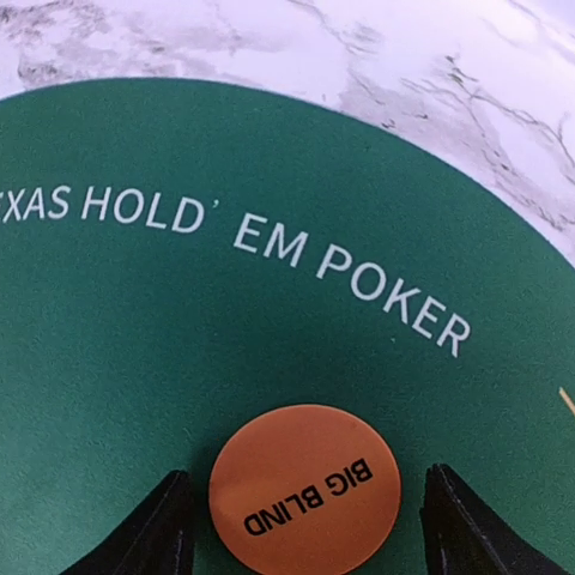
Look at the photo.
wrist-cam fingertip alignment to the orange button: Left by 1 mm; up by 3 mm.
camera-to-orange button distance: 94 mm.
